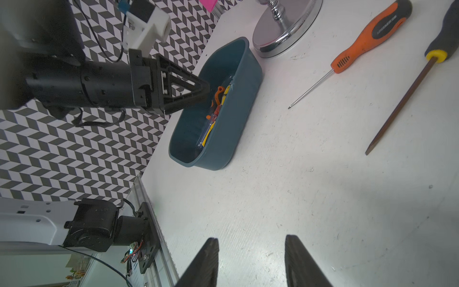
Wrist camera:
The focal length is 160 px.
Question: Is the gripper lined up with the teal storage box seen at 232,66 to within 4.1 cm? (Y/N)
Answer: N

Question: Left or right: where is the screwdriver seen at 385,24 relative to the jaws?
Answer: Right

Question: From the wrist camera's point of view, how high or low is the screwdriver seen at 385,24 relative to the gripper's aim? I need it in cm.
Answer: Up by 12.3 cm

